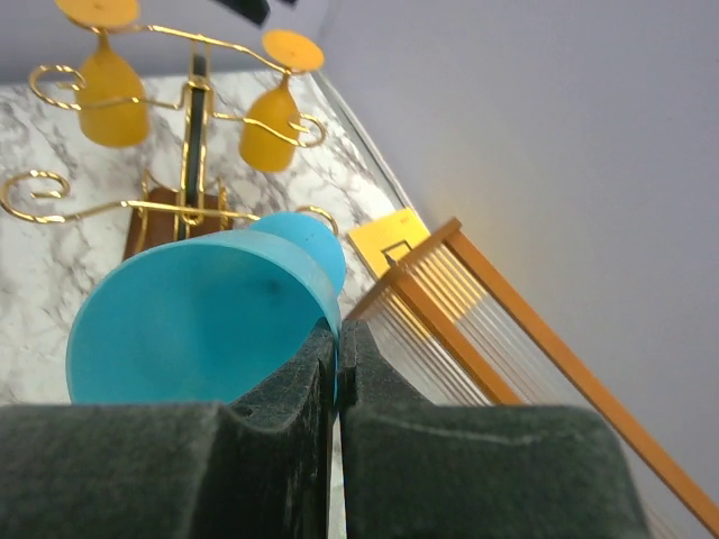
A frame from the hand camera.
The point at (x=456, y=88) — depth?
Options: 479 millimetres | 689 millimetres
689 millimetres
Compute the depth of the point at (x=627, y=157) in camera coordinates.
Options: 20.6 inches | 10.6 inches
20.6 inches
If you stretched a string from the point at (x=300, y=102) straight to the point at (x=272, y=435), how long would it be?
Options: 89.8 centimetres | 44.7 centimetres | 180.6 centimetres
89.8 centimetres
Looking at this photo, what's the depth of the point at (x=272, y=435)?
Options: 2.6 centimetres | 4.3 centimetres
4.3 centimetres
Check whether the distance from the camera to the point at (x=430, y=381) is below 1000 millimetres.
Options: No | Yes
Yes
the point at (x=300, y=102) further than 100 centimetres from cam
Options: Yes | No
No
